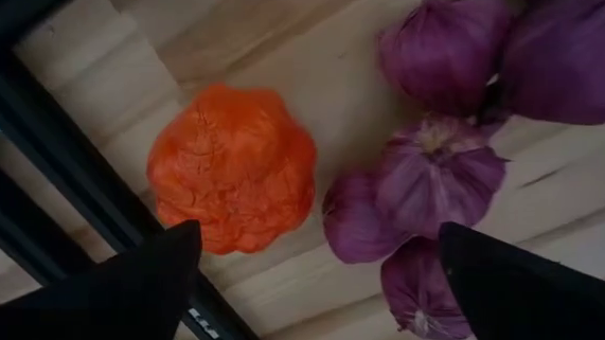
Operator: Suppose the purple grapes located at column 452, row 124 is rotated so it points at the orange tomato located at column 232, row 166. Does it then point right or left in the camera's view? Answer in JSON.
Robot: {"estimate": "left"}
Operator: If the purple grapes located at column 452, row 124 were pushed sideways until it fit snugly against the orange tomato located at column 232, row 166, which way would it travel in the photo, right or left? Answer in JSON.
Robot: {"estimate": "left"}
